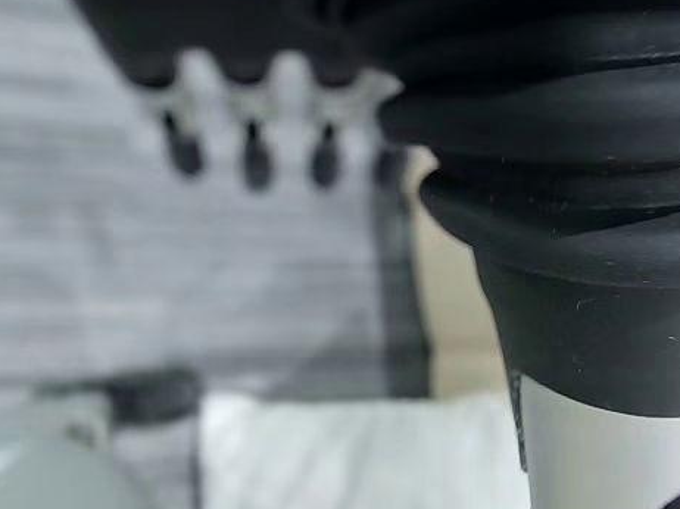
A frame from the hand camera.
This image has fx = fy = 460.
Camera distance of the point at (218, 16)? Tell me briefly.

The z-distance from the camera to the point at (218, 16) is 3.3 in.

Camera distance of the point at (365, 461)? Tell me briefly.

The z-distance from the camera to the point at (365, 461) is 14.3 in.

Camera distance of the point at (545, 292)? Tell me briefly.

The z-distance from the camera to the point at (545, 292) is 3.0 in.

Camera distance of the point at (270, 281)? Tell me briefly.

The z-distance from the camera to the point at (270, 281) is 22.6 in.

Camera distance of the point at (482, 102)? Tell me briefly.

The z-distance from the camera to the point at (482, 102) is 2.5 in.

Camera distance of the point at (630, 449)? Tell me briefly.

The z-distance from the camera to the point at (630, 449) is 3.1 in.

